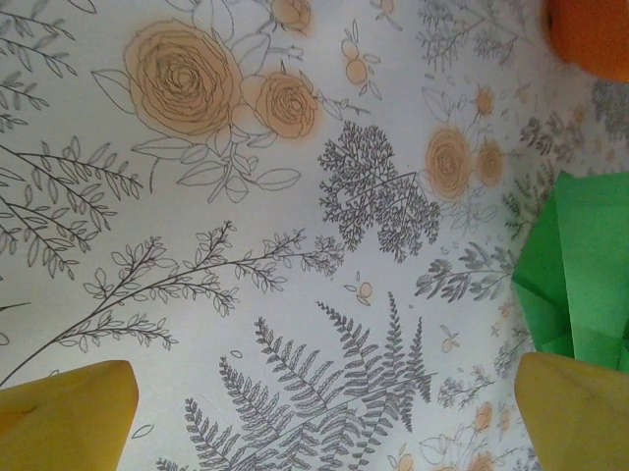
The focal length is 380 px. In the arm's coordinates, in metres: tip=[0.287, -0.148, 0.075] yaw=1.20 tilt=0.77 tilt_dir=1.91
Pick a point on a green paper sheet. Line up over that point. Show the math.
Green paper sheet: pixel (571, 277)
Going straight down, the gripper lands at: (228, 331)
Gap right in the image ≈ 0.193 m
Gap up in the image ≈ 0.009 m
Image right, in the arm's axes = (cos(yaw), sin(yaw)) = (cos(1.20), sin(1.20)) = (0.362, 0.932)
Image up, in the arm's axes = (-sin(yaw), cos(yaw)) = (-0.932, 0.362)
Move = gap right · image right + gap up · image up = 0.193 · (0.362, 0.932) + 0.009 · (-0.932, 0.362) = (0.061, 0.183) m
Target = tip + move = (0.287, -0.148) + (0.061, 0.183) = (0.348, 0.035) m
Length of the move = √(0.061² + 0.183²) = 0.193 m
Lined up to begin with (within 0.02 m)? 0.193 ≥ 0.02, so no
